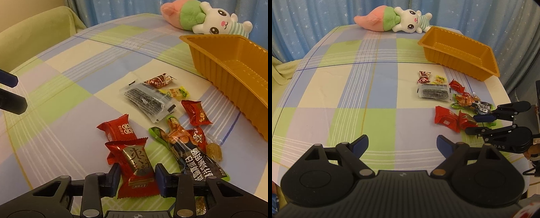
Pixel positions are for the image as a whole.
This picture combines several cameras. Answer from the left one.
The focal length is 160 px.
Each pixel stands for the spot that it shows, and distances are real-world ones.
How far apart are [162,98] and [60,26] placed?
54.46 inches

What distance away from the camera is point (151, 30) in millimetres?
524

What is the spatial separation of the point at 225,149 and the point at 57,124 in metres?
0.255

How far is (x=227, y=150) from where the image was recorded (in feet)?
0.593

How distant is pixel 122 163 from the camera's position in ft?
0.454

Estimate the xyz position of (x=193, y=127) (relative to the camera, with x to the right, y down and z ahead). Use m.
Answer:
(0.084, 0.024, 0.213)

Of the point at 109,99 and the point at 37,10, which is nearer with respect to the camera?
the point at 109,99

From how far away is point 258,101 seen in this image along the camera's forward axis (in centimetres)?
16.6

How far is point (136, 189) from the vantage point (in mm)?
140

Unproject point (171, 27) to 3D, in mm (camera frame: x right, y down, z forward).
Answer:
(141, -319, 551)

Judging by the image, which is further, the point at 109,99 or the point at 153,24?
the point at 153,24

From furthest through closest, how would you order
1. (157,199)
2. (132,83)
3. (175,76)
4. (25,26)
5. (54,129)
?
(25,26) > (175,76) > (132,83) > (54,129) > (157,199)

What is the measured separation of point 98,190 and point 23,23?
1.456 m

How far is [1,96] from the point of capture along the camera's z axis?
0.115 m

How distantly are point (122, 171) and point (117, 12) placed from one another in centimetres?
114.3

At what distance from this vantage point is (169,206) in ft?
0.464

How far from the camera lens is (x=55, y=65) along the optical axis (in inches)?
15.98
